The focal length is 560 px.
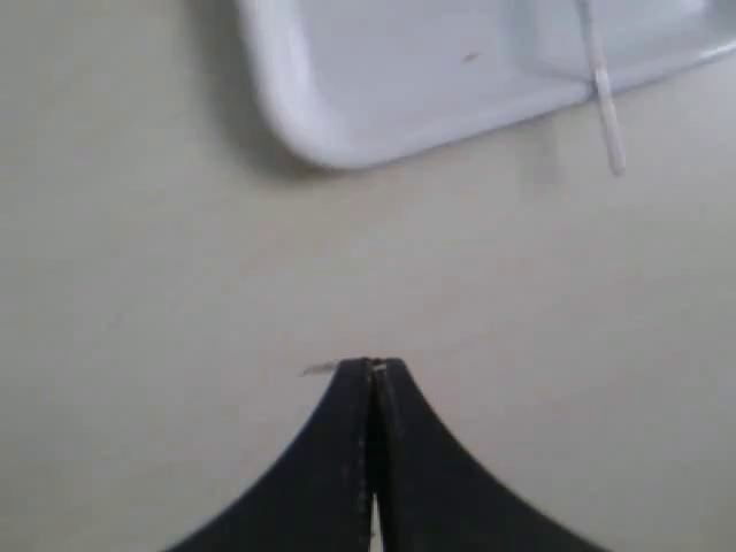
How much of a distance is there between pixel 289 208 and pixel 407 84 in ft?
0.196

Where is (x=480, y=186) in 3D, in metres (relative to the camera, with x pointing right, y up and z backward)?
(0.042, 0.024, -0.210)

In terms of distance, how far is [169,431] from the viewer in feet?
0.652

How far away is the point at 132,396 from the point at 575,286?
6.60 inches

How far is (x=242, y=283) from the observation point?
19.8cm

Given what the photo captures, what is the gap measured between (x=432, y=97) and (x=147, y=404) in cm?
14.6

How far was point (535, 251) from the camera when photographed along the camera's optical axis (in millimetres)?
217

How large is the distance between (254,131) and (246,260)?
0.145 feet

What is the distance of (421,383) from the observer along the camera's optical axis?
8.45 inches

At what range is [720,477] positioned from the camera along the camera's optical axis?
247 mm

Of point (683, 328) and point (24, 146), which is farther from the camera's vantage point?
point (683, 328)

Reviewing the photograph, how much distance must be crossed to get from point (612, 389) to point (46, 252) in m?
0.216

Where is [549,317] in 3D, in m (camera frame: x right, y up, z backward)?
(0.072, -0.026, -0.222)

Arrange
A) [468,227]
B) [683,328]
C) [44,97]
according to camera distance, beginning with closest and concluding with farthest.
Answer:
[44,97] < [468,227] < [683,328]

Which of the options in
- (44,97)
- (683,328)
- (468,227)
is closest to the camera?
(44,97)

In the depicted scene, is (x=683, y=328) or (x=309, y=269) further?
(x=683, y=328)

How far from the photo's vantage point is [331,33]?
19.1cm

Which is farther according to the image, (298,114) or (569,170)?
(569,170)

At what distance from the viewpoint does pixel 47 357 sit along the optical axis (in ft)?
0.617

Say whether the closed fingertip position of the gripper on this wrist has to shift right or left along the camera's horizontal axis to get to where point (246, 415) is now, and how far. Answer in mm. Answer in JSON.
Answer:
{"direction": "left", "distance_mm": 44}

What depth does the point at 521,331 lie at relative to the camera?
0.220m

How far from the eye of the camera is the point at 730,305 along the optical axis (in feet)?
0.779

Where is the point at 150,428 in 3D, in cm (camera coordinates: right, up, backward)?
(-7.5, -6.2, -19.7)

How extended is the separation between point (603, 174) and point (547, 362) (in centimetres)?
7.6

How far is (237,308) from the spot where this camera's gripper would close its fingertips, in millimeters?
92

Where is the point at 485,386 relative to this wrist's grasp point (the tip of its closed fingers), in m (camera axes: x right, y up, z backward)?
(0.045, -0.021, -0.101)

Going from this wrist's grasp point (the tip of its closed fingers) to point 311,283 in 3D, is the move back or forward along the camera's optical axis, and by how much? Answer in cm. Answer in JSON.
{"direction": "forward", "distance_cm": 8.2}
